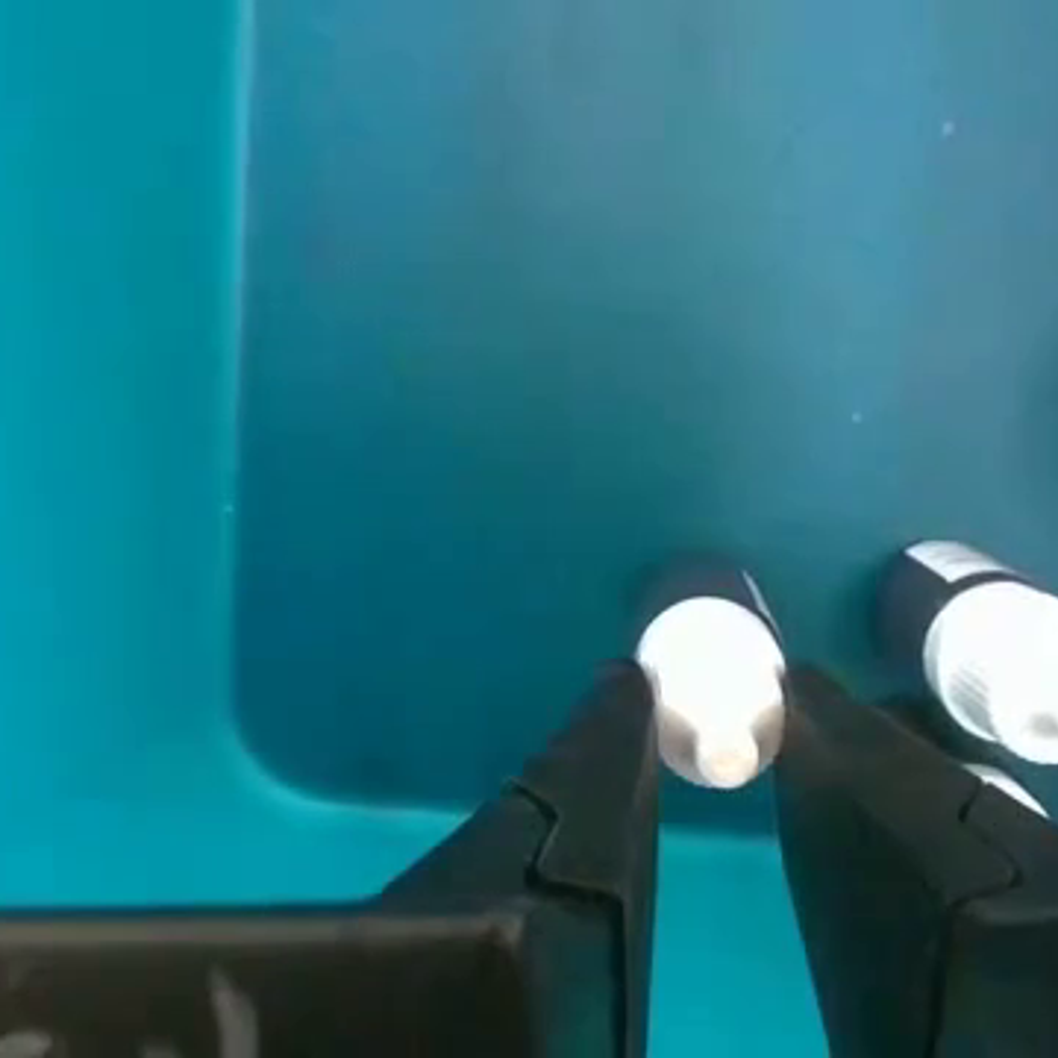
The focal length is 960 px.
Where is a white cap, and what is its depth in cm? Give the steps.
Pixel: (703, 686)
Opposite edges: (695, 598), (741, 787)
Apparent span = √((741 - 695)² + (787 - 598)²) = 195 px
Physical span ≈ 2.1 cm
Distance from the camera = focal length × physical span / apparent span = 960 × 2.1 / 195 = 10.3 cm
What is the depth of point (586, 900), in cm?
5.8
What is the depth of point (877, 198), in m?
0.13
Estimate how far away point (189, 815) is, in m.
0.12
